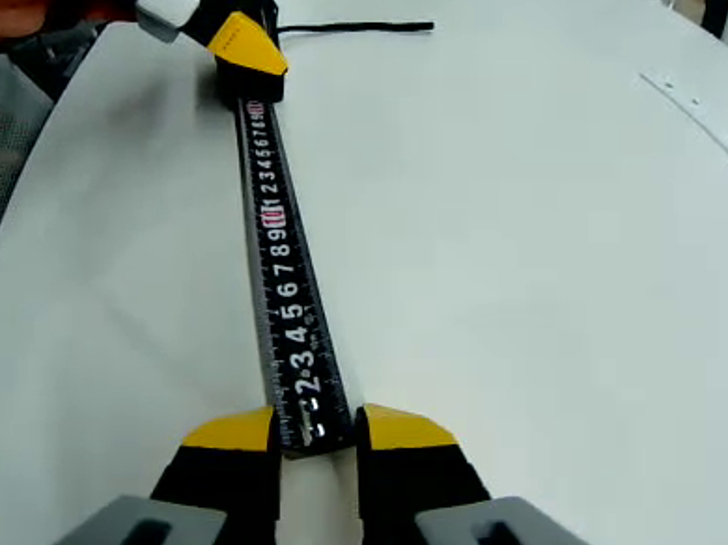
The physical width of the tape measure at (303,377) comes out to 1.0 inches.
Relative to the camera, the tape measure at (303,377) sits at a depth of 4.9 inches.
